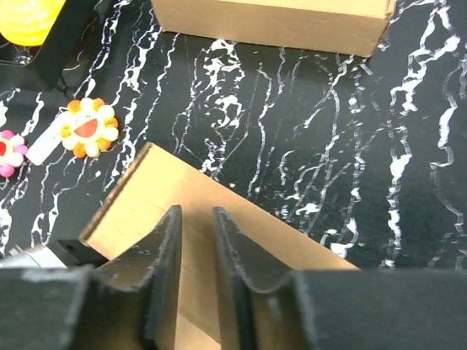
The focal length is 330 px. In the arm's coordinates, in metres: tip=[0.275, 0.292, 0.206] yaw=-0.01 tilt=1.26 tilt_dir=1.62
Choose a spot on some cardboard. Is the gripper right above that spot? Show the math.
Cardboard: pixel (329, 8)
Spot straight below the gripper: (202, 221)
Offset right in the image ≈ 0.112 m
Offset up in the image ≈ 0.239 m
Image right, in the arm's axes = (cos(yaw), sin(yaw)) = (cos(-0.01), sin(-0.01)) = (1.000, -0.010)
Image up, in the arm's axes = (-sin(yaw), cos(yaw)) = (0.010, 1.000)
Move = offset right × image right + offset up × image up = 0.112 × (1.000, -0.010) + 0.239 × (0.010, 1.000) = (0.114, 0.238) m
New position = tip + move = (0.275, 0.292) + (0.114, 0.238) = (0.389, 0.530) m
Length of the move = √(0.114² + 0.238²) = 0.264 m
Lined up (within 0.02 m)? 0.264 ≥ 0.02, so no
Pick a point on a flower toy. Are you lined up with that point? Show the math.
Flower toy: pixel (89, 130)
Spot straight below the gripper: (202, 221)
Offset right in the image ≈ -0.159 m
Offset up in the image ≈ 0.148 m
Image right, in the arm's axes = (cos(yaw), sin(yaw)) = (cos(-0.01), sin(-0.01)) = (1.000, -0.010)
Image up, in the arm's axes = (-sin(yaw), cos(yaw)) = (0.010, 1.000)
Move = offset right × image right + offset up × image up = -0.159 × (1.000, -0.010) + 0.148 × (0.010, 1.000) = (-0.158, 0.150) m
New position = tip + move = (0.275, 0.292) + (-0.158, 0.150) = (0.117, 0.442) m
Length of the move = √((-0.158)² + 0.150²) = 0.218 m
Lined up (within 0.02 m)? 0.218 ≥ 0.02, so no
